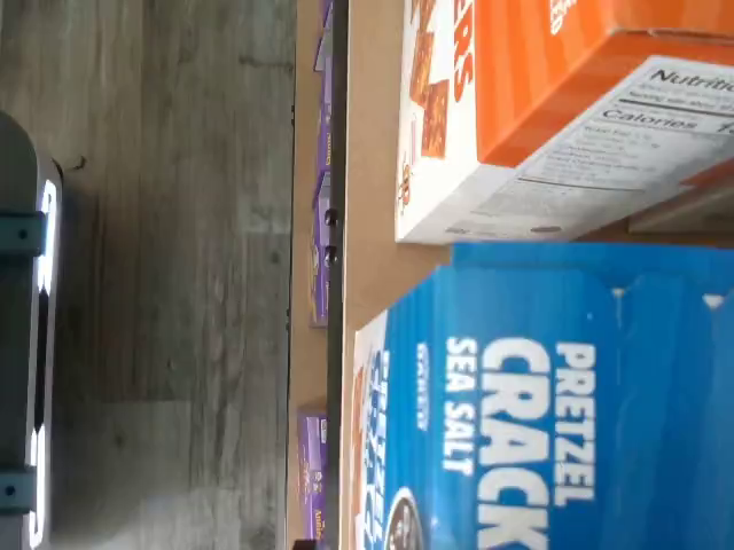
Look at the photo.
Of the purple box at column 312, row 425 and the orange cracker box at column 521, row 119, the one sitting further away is the purple box.
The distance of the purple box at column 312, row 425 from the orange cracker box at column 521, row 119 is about 24.6 in.
